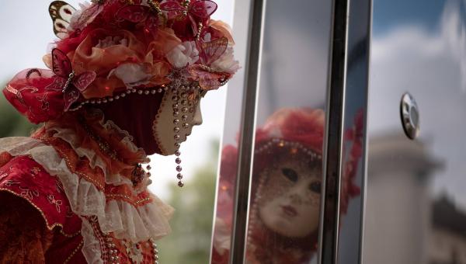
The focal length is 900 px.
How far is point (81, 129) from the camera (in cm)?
189.3
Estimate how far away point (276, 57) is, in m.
2.379
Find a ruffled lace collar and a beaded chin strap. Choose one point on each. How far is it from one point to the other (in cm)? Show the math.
Ruffled lace collar: at (100, 144), depth ≈ 189.6 cm
Beaded chin strap: at (185, 109), depth ≈ 194.4 cm
Offset across the image ≈ 19.2 cm
Depth offset = 194.4 - 189.6 = 4.8 cm
Straight-line distance = √(offset across the image² + depth offset²) = √(19.2² + 4.8²) = 19.8 cm
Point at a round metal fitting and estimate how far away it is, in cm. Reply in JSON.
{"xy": [409, 116], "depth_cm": 245.9}
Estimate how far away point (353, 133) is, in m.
2.251
